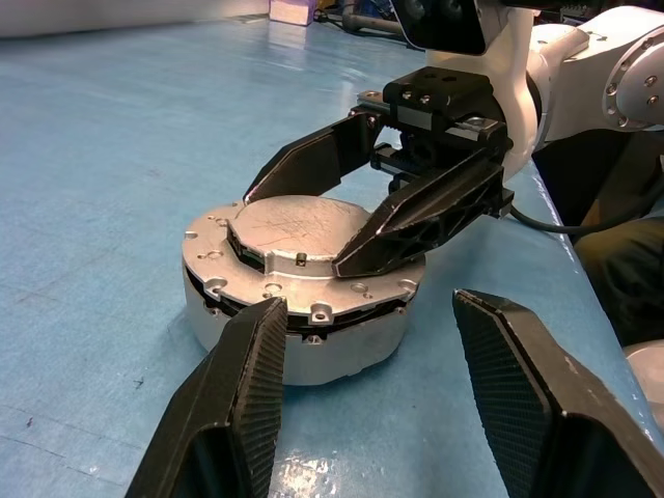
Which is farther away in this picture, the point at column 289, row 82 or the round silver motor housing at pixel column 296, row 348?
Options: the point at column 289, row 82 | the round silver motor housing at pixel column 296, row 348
the point at column 289, row 82
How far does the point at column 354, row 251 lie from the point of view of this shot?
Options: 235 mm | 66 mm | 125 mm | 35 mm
125 mm
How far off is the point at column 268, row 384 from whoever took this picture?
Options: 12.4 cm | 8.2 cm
8.2 cm
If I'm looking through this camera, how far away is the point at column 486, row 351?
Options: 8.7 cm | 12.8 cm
8.7 cm
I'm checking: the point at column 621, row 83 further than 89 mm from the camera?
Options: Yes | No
Yes
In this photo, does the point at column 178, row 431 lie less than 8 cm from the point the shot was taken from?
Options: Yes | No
Yes
